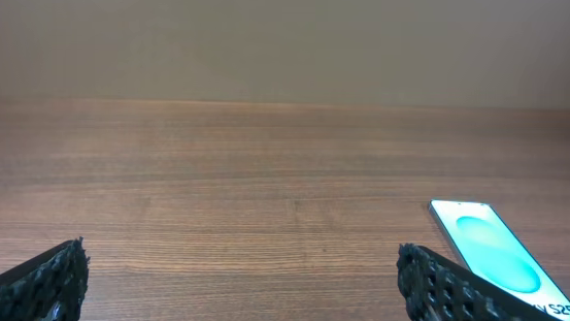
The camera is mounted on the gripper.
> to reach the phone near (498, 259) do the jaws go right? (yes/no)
yes
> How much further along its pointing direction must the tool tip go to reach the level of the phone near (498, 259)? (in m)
0.165 m
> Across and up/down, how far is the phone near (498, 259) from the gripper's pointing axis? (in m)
0.238 m right, 0.167 m down
